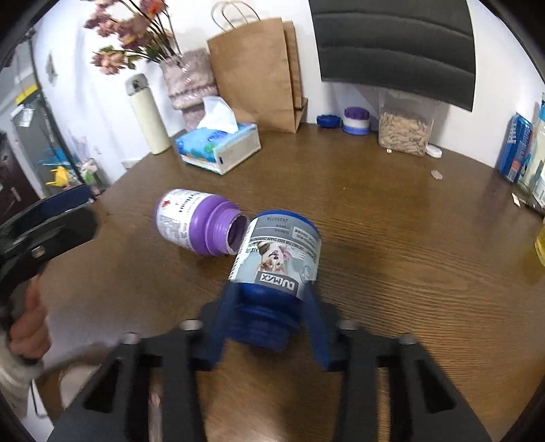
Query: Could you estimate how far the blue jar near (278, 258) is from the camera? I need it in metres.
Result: 0.131
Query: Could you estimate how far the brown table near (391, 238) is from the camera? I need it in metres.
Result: 0.200
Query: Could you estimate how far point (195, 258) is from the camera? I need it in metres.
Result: 0.225
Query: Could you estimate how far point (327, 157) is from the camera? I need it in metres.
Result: 0.322
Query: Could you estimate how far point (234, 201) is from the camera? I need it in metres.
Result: 0.280
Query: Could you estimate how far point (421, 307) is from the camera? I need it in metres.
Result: 0.144
